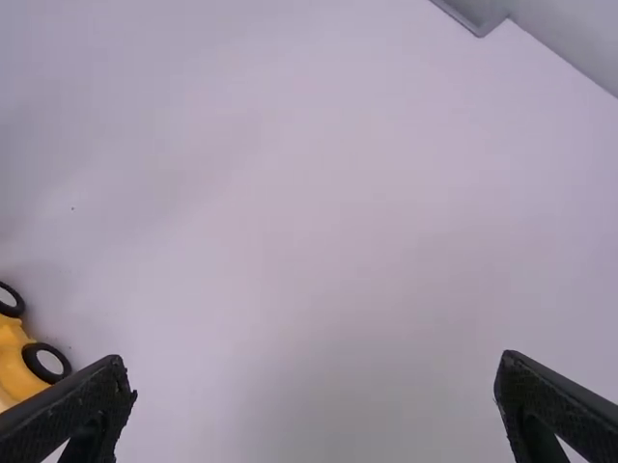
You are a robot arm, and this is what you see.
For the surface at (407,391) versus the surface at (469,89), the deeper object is the surface at (469,89).
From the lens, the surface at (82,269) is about 0.225 meters away.
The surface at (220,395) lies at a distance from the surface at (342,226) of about 0.119 meters.
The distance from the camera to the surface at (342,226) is 0.232 meters.
